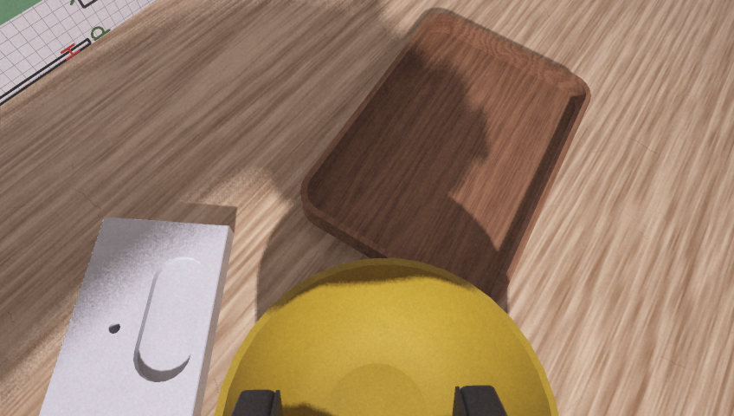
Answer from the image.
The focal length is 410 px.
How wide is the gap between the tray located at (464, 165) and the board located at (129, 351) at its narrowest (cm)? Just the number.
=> 4.2
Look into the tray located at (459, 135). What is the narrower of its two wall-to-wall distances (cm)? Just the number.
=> 12.1
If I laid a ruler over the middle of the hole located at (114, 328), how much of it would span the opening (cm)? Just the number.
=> 0.5
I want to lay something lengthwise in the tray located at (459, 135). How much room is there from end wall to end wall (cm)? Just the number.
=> 18.0
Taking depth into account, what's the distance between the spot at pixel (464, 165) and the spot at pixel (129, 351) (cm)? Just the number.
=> 21.3
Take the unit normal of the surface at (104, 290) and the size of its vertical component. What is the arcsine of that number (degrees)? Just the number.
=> 90
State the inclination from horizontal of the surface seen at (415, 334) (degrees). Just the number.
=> 42
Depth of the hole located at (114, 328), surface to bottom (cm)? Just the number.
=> 0.7
